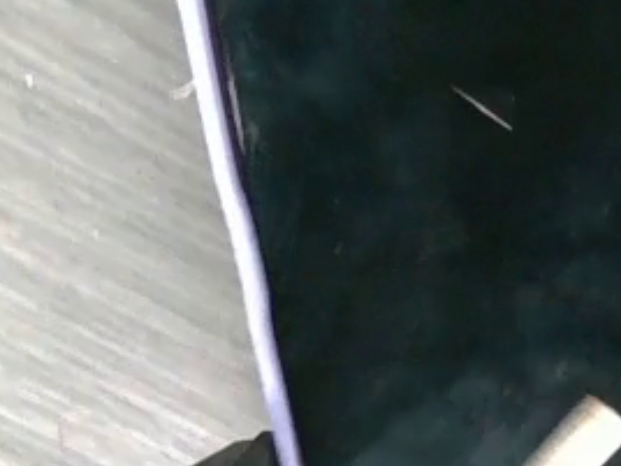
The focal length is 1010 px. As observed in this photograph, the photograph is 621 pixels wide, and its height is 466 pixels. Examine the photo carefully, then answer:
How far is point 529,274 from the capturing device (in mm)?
118

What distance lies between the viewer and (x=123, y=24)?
13.3 cm

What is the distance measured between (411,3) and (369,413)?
57 mm

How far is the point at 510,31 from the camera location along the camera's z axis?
0.105m

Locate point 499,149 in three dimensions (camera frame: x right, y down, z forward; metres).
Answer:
(0.021, -0.009, 0.112)

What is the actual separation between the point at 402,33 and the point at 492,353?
4.2cm

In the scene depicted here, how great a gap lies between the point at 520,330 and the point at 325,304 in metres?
0.025

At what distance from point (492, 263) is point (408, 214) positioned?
0.011 metres

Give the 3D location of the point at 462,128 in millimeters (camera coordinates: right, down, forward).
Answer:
(17, -12, 112)

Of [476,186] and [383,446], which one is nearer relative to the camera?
[476,186]

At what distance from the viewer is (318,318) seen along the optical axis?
13.2 centimetres

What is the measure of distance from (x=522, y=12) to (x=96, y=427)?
4.22 inches

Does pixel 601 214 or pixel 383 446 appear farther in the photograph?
pixel 383 446

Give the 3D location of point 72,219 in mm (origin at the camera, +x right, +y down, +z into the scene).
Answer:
(-32, -1, 153)

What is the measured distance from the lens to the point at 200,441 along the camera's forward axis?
171mm

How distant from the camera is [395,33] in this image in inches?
4.30

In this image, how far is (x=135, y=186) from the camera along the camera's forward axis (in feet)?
0.480

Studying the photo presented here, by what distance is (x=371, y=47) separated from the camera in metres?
0.111

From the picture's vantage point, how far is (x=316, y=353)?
0.135 metres
